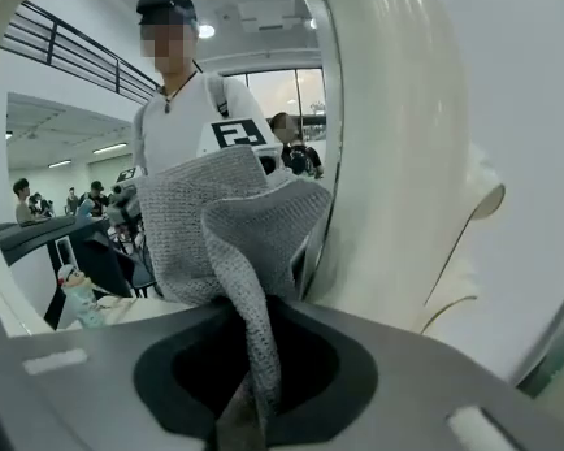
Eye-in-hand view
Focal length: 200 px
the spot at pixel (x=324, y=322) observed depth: 7 cm.
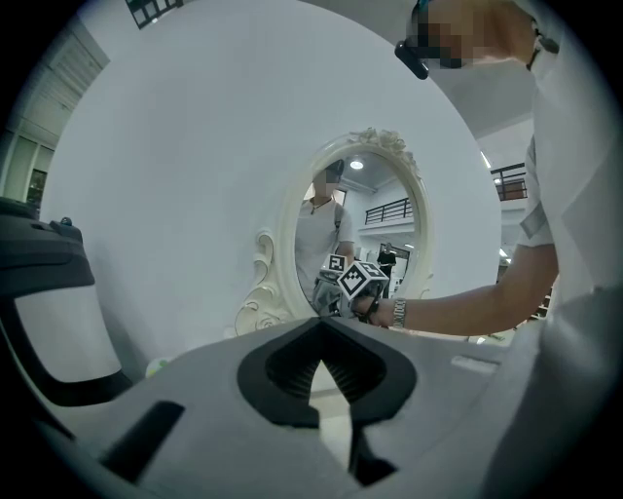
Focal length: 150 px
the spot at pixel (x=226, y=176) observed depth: 33 cm.
